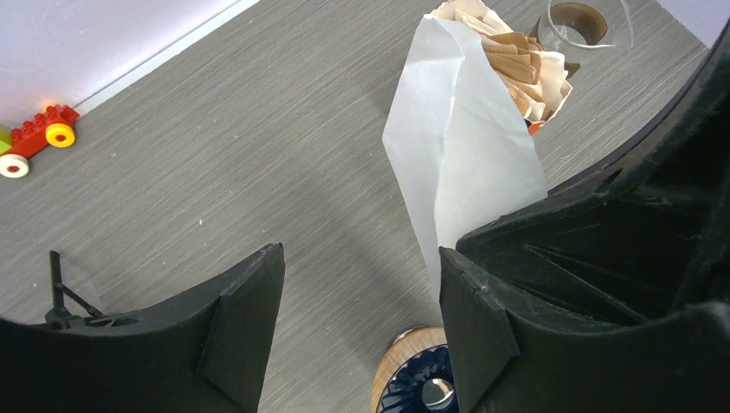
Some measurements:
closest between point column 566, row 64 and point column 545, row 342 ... point column 545, row 342
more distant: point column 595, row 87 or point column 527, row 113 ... point column 595, row 87
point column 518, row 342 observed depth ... 7.1cm
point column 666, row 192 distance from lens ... 8.8cm
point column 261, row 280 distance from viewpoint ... 11.8cm
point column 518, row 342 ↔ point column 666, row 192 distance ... 5.4cm
